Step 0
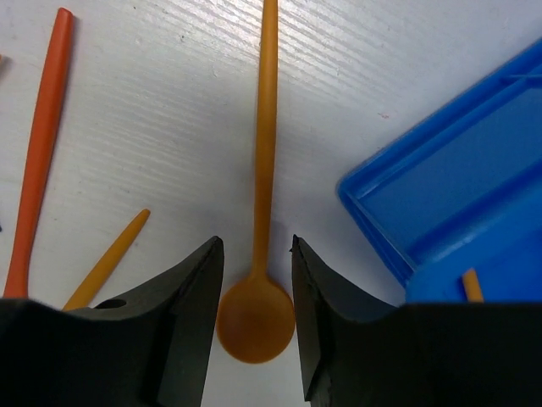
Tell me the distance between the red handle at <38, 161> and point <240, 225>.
I get 9.2cm.
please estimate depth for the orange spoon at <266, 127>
About 14.3cm from the camera.
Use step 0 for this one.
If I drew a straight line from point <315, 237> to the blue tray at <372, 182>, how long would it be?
I'd say 4.1cm.
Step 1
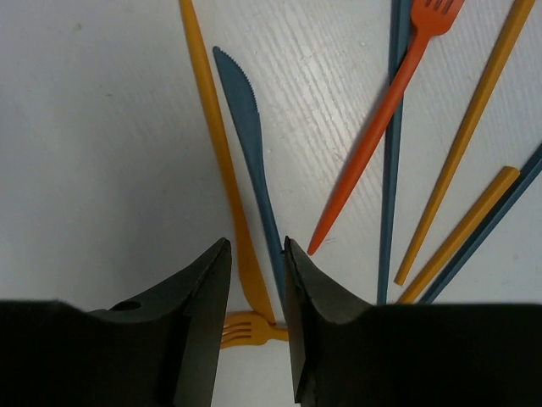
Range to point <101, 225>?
18.6cm from the camera.
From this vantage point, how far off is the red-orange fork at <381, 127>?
About 17.4cm from the camera.
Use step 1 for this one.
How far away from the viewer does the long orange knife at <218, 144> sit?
Looks like 17.6cm.
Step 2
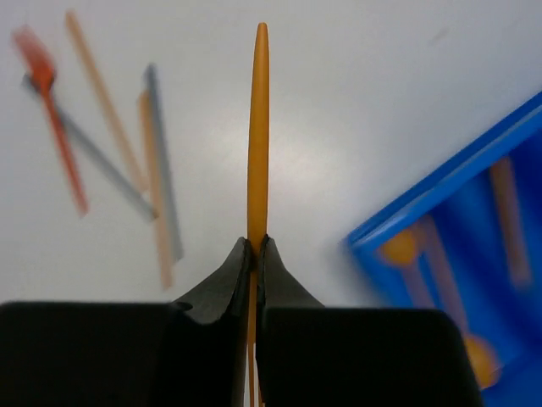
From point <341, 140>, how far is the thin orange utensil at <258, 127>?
It comes to 20.3cm.
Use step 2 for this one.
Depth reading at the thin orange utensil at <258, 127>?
The camera is 13.3cm from the thin orange utensil at <258, 127>.
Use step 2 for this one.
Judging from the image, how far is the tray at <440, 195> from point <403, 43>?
They're about 17.7cm apart.
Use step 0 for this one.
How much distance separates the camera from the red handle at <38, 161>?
It's roughly 14.0cm from the lens.
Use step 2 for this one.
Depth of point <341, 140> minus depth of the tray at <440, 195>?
8.5cm behind.
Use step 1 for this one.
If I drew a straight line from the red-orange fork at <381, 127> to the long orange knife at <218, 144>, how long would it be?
8.6cm
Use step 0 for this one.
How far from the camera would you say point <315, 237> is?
Its depth is about 16.7cm.
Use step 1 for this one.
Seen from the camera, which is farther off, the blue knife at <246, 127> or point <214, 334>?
The farther one is the blue knife at <246, 127>.
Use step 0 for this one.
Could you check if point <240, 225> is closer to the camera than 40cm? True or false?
true
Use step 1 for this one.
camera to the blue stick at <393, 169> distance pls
18.6cm or so.
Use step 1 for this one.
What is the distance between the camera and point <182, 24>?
It's about 16.1cm away.
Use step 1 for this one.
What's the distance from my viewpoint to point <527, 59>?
Its depth is about 17.7cm.
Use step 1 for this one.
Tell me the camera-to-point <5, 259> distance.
About 18.7cm.
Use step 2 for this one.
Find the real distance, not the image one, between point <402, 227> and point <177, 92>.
approx 23.8cm
